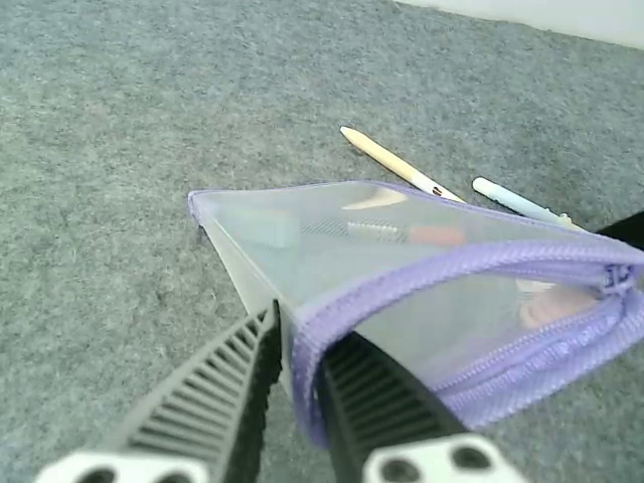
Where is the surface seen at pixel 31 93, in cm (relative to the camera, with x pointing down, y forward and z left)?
(-10.2, 31.1, 19.7)

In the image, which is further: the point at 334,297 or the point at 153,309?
the point at 153,309

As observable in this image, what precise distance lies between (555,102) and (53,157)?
44.2 centimetres

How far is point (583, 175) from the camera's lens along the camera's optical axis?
40.8 centimetres

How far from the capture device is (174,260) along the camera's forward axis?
0.913 feet

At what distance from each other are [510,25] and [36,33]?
456 mm

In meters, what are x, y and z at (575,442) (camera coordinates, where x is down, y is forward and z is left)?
(0.125, 0.285, -0.160)

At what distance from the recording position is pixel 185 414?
87 mm

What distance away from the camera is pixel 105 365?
24.2cm

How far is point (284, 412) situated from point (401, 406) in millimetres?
178

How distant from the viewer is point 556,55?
1.614 feet

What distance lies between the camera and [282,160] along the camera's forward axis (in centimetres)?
33.5

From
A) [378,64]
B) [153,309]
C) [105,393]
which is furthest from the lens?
[378,64]

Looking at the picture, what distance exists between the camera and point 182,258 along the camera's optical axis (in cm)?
28.0

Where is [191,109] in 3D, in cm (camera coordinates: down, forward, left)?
(-9.9, 33.7, 9.5)

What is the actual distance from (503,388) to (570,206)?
307 millimetres

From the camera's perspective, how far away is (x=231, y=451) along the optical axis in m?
0.08

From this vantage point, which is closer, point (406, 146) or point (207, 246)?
point (207, 246)

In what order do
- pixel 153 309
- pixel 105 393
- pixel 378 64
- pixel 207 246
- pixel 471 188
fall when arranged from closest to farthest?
1. pixel 105 393
2. pixel 153 309
3. pixel 207 246
4. pixel 471 188
5. pixel 378 64

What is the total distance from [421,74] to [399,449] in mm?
401

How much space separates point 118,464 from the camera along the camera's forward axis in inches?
2.80

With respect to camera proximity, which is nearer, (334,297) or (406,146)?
(334,297)

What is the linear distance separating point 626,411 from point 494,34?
0.38 meters
